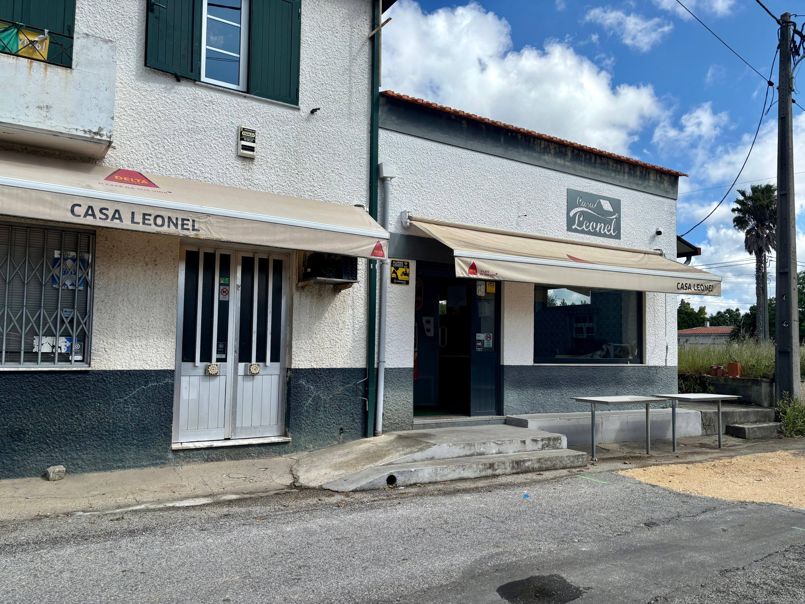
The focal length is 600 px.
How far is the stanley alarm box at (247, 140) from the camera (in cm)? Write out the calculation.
Endpoints: (247, 127), (246, 157)
Physical size ~ 35.3 cm
Size in the image = sqrt((247 - 246)**2 + (157 - 127)**2) = 30 px
Depth = focal length * physical size / size in the image = 600 * 35.3 / 30 = 706.0 cm
